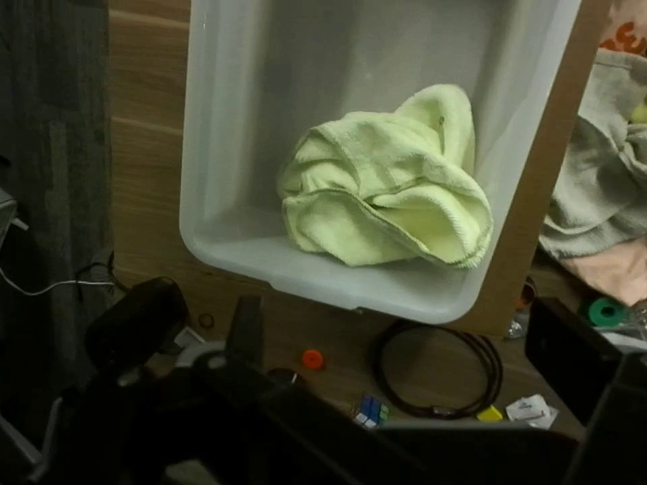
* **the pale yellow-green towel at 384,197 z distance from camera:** 43 cm
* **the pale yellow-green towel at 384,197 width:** 16 cm
